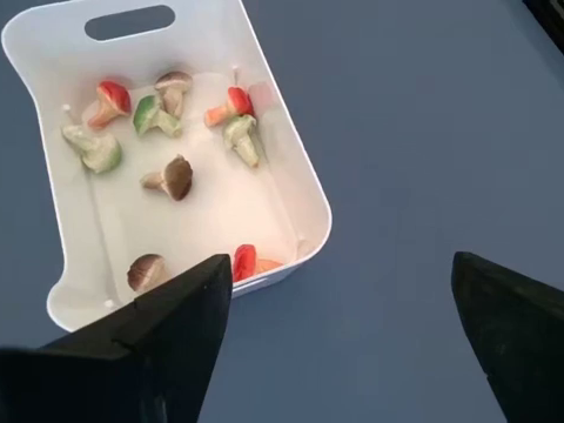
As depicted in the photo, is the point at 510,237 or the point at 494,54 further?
the point at 494,54

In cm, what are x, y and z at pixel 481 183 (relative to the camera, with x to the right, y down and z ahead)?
(16.0, -2.2, 29.5)

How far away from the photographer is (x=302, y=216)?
0.243 meters

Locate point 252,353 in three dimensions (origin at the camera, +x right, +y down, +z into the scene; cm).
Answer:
(-1.9, 9.1, 24.6)

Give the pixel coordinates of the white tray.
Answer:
[315,223]

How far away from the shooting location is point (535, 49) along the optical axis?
34.8 centimetres

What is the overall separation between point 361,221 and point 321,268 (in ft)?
0.155

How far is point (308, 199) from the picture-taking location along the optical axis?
21.9 centimetres

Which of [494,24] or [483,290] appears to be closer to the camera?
[483,290]

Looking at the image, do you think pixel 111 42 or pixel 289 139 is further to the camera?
pixel 111 42

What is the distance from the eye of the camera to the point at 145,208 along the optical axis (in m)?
0.271

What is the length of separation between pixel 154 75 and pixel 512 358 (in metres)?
0.298

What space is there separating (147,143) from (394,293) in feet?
0.690

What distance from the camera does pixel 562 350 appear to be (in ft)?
0.212

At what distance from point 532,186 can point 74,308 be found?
0.329 metres

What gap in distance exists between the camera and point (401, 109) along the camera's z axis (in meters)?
0.316

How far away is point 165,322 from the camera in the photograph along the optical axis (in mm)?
69

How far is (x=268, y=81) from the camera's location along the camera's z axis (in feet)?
0.752
